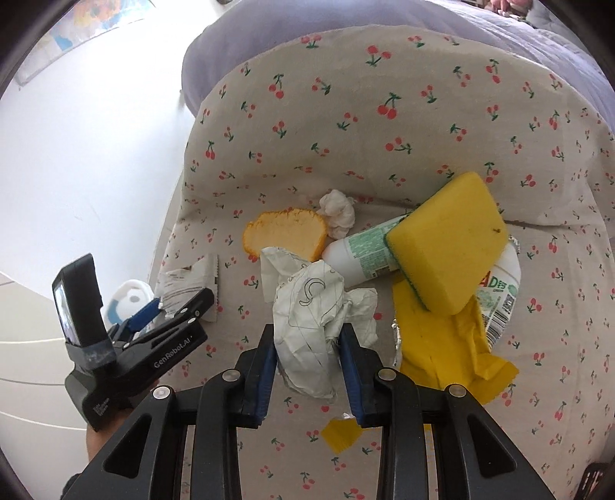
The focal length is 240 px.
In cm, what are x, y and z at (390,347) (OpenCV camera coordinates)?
(6.1, 5.9, 16.6)

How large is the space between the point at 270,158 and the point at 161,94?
3.539 ft

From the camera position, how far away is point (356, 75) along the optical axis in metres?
0.11

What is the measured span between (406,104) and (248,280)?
0.660 ft

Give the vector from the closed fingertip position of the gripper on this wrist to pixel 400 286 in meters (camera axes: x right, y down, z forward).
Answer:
(0.065, -0.025, 0.034)

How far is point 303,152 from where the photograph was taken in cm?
15.9

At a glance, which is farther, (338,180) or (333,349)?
(338,180)

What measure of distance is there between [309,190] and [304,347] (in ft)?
0.52

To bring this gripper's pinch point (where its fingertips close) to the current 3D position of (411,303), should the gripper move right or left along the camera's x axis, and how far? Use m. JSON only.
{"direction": "right", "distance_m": 0.066}

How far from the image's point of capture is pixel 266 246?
0.21m

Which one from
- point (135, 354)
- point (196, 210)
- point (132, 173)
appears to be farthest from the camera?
point (132, 173)

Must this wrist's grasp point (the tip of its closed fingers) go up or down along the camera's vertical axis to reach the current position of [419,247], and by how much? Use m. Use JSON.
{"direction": "up", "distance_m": 0.048}

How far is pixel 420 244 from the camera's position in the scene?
110 millimetres

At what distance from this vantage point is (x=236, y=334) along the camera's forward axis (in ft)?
0.69

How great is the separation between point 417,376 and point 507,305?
8.8 centimetres

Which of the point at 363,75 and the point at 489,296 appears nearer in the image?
the point at 363,75

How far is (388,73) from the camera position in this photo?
0.330 ft

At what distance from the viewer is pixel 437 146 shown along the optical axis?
0.416 feet

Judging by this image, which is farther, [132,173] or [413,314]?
[132,173]

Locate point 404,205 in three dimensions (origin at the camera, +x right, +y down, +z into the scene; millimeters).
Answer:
(83, -56, 188)

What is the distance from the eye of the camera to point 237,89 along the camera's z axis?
13.6 centimetres

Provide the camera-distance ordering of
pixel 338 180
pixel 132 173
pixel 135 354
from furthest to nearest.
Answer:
pixel 132 173
pixel 338 180
pixel 135 354

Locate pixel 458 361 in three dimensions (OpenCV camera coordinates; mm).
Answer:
(87, 53, 111)

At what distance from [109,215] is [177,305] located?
595mm

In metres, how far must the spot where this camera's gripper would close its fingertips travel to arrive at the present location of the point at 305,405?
0.08

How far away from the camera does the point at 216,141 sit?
0.561 feet

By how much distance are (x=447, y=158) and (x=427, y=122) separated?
0.101 feet
